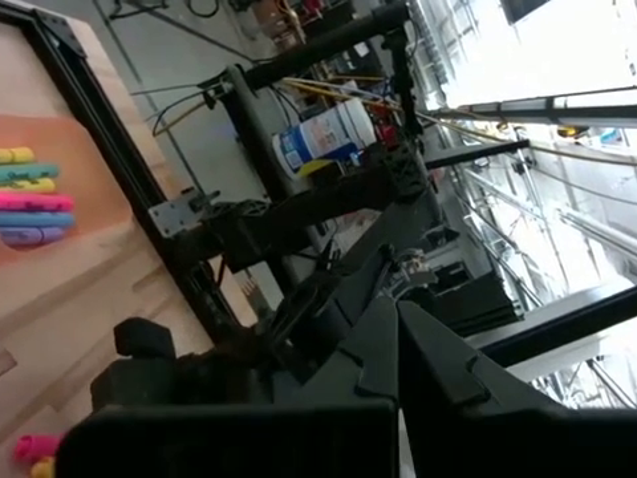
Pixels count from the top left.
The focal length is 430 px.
Do you think the surface at (1, 385) or the surface at (333, 234) is closer to the camera? Answer: The surface at (1, 385)
Can you tell how much farther the camera is from the surface at (560, 255) than from the surface at (564, 327)? I need it in cm. Answer: Around 372.2 centimeters
Find the depth of the surface at (289, 97). I need it in cm. Answer: Around 118.2 centimeters
Measured from the camera, is the surface at (132, 300) farther than the surface at (230, 359)? True or false? Answer: True
Please estimate how far the surface at (564, 327) lies from the surface at (560, 255). I need it in cm. Answer: Around 432.9 centimeters
